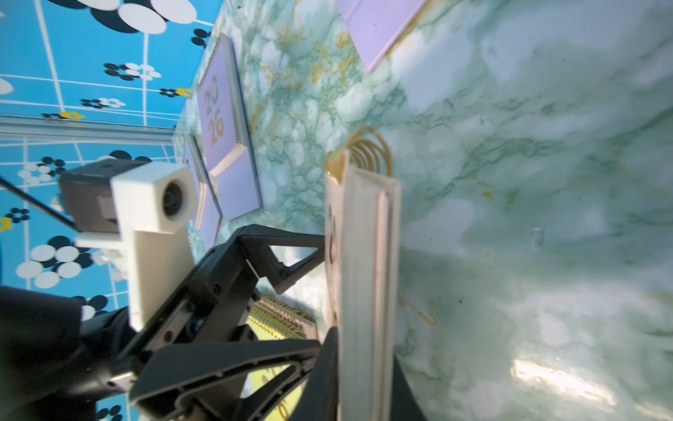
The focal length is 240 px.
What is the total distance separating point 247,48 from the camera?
0.26 metres

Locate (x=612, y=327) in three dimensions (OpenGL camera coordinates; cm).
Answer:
(9.8, -4.3, -8.8)

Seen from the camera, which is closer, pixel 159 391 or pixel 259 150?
pixel 159 391

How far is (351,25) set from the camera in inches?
6.04

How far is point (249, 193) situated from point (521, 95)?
0.904ft

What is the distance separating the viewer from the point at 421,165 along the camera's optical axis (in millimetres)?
133

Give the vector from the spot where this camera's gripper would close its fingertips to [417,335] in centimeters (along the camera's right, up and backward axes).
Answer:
(4.2, -2.5, -5.2)

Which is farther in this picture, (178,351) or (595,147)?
(178,351)

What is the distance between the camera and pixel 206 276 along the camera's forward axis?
16.3 centimetres

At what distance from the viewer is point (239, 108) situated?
0.28 m

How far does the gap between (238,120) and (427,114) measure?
0.24m

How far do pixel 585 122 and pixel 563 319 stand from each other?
0.07 m

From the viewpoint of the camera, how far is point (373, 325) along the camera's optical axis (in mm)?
63

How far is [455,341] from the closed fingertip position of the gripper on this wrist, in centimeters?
7.1

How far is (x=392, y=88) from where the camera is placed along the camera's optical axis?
140 millimetres

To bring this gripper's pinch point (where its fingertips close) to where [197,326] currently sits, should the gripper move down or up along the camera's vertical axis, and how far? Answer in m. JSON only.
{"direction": "down", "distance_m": 0.026}

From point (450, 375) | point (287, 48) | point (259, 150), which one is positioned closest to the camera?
point (450, 375)

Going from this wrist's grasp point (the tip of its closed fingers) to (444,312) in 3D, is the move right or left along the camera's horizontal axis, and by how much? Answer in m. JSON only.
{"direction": "right", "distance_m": 0.053}

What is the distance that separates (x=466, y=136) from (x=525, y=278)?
6.6cm

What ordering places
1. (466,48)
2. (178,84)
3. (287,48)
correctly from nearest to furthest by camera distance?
(466,48)
(287,48)
(178,84)

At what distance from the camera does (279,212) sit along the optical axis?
9.90 inches

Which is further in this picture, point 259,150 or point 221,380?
point 259,150

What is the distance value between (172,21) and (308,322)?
45.3 cm

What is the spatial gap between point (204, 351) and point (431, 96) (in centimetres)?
16.6

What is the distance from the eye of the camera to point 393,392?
0.207 feet

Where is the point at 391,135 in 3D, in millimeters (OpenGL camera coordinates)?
(26, 41, -145)

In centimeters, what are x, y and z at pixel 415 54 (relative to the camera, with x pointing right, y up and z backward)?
(3.6, 7.7, -12.8)
